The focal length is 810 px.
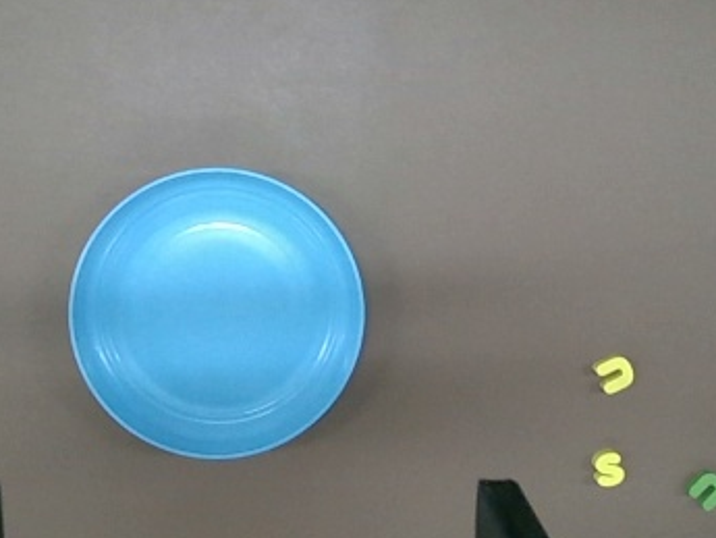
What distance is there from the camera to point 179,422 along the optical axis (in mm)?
561

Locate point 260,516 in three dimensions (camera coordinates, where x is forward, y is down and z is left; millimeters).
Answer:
(589, 176, 71)

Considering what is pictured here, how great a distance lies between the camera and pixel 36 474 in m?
0.567

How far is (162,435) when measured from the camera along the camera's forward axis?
0.553m

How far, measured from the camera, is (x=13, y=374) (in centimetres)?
55.6

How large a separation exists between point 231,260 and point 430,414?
180 millimetres

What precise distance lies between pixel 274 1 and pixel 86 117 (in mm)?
154

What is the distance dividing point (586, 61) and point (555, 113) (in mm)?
43

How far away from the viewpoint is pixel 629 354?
1.980 feet

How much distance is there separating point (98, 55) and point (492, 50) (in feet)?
0.903

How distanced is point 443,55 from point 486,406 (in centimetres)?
25.2

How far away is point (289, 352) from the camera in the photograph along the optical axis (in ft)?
1.864

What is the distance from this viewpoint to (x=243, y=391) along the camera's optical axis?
56.9 cm

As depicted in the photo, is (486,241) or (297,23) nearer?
(297,23)

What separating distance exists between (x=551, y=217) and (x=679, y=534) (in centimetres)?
25.5

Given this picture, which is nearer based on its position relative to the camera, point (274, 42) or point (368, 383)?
point (274, 42)

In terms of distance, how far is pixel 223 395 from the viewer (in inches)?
22.34

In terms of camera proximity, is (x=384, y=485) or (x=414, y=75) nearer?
(x=414, y=75)

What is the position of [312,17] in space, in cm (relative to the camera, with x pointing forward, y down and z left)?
(54.5, -17.5, 3.2)

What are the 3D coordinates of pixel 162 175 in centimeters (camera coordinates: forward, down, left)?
(54.9, -6.5, 13.6)

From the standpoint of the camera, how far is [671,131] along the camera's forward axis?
58.5cm
